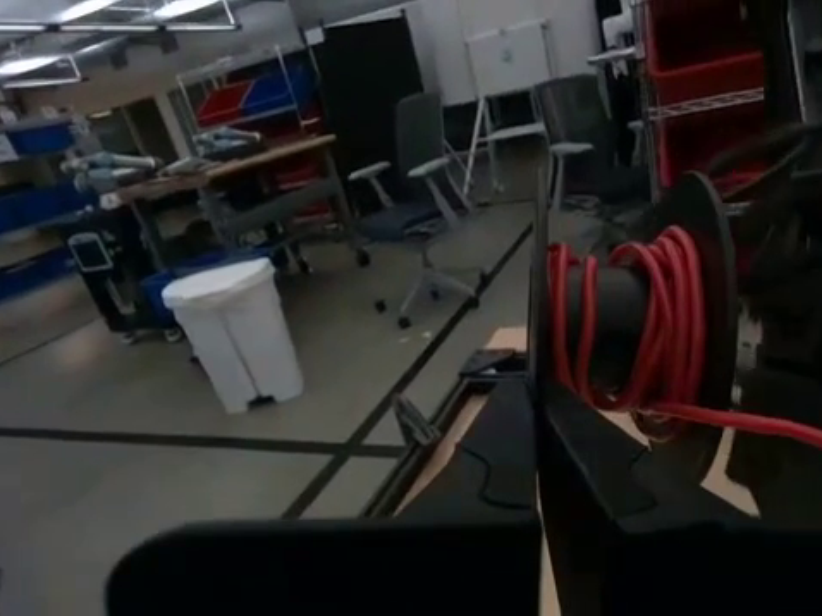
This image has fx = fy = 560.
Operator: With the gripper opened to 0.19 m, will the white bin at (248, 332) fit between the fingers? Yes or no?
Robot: No.
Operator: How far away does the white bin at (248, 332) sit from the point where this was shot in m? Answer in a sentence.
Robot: It's 2.3 m away.
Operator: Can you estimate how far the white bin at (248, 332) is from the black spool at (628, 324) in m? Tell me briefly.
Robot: About 2.5 m, straight-line.
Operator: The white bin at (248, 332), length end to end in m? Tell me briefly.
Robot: Around 0.6 m long.
